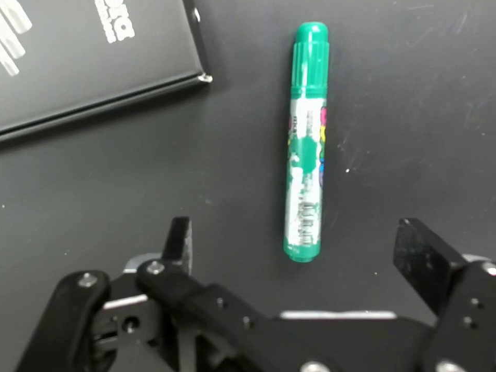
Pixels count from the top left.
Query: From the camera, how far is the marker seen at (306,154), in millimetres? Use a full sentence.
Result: The distance from the camera to the marker seen at (306,154) is 187 millimetres.
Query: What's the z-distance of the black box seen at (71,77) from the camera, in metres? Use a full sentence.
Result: The black box seen at (71,77) has a depth from the camera of 0.166 metres.
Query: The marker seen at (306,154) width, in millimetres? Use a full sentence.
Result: To fit around the marker seen at (306,154), the fingers should spread 18 millimetres.
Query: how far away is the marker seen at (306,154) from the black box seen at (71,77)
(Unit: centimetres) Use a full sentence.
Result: The estimated distance from the marker seen at (306,154) to the black box seen at (71,77) is 11.3 centimetres.
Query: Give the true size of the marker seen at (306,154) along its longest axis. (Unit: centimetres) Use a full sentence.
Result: In the real world, the longest dimension of the marker seen at (306,154) is about 11.9 centimetres.
